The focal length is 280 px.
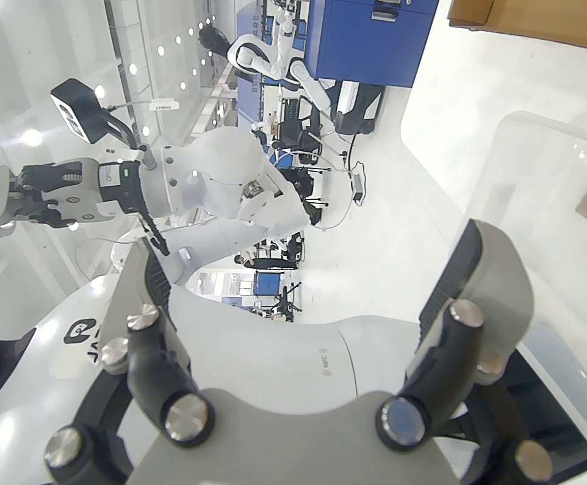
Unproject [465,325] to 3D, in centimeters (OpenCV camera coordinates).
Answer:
(4.4, 2.1, 7.0)

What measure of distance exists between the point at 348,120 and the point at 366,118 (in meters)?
0.244

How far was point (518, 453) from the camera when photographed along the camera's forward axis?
6.5cm

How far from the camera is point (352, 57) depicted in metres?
1.095

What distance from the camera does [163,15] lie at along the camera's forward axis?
4533mm

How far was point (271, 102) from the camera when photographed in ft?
9.799

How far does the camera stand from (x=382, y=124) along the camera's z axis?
2230mm

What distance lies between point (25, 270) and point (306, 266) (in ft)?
11.180

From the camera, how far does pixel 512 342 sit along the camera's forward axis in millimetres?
72

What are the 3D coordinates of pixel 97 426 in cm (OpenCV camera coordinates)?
(-4.8, 4.5, 7.5)

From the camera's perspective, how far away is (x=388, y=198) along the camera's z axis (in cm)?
212.9

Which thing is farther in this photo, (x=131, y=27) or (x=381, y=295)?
(x=131, y=27)

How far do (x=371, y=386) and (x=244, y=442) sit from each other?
0.380 meters

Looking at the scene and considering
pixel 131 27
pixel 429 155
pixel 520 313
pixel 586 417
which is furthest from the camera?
pixel 131 27

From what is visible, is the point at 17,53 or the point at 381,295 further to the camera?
the point at 17,53

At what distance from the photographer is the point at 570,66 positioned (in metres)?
0.276

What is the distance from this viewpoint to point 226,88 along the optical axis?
17.067 ft

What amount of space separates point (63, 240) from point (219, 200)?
4.121 meters

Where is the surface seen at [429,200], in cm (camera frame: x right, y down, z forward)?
(85.5, -26.9, 164.2)

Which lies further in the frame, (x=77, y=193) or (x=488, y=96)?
(x=488, y=96)

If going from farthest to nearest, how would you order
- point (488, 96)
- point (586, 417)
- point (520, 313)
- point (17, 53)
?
point (17, 53), point (488, 96), point (586, 417), point (520, 313)

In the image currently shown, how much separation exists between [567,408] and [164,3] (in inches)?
260.85

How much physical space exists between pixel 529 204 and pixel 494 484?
38.5cm
